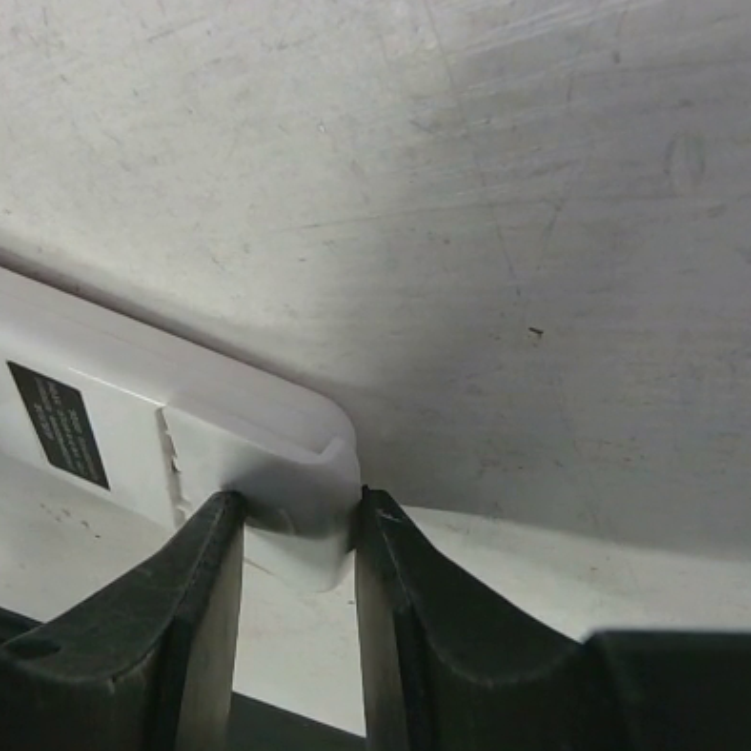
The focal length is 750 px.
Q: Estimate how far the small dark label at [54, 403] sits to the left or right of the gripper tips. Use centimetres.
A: 4.8 left
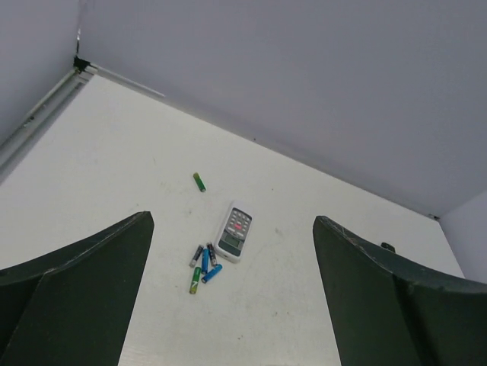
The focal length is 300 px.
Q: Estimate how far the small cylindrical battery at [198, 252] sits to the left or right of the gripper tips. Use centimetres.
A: 7.1 left
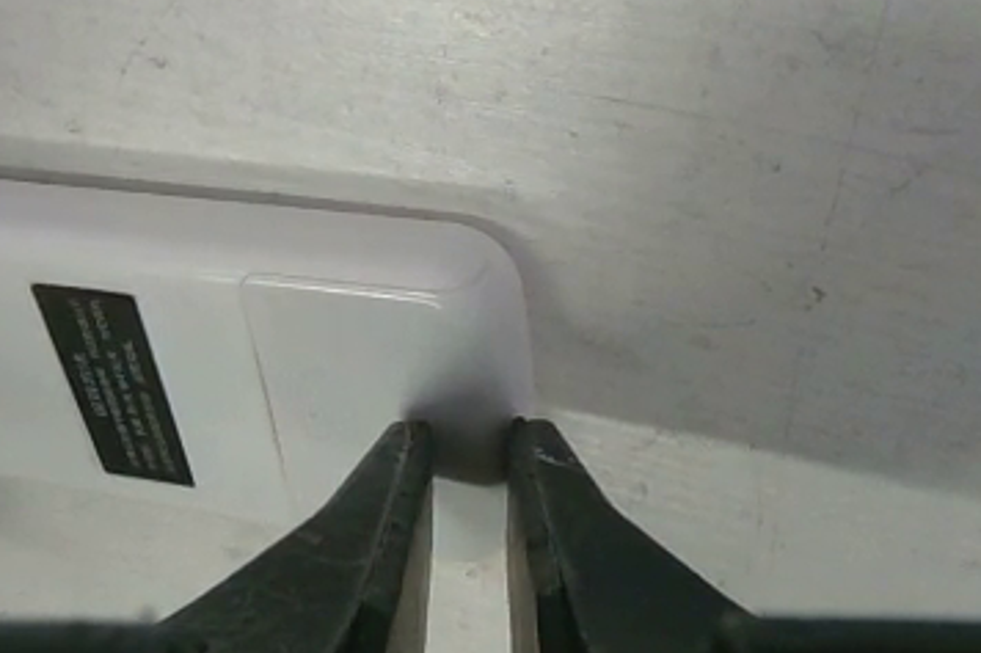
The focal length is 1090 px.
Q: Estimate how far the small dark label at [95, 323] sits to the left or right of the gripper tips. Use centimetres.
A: 5.3 left
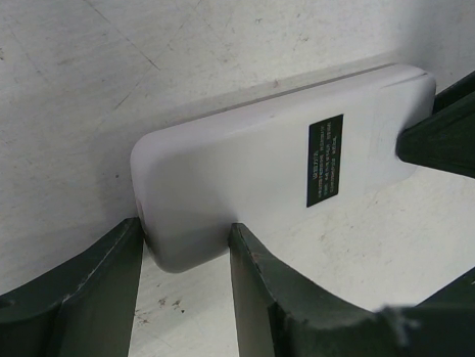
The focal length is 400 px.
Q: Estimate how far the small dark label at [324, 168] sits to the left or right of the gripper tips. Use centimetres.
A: 5.5 right
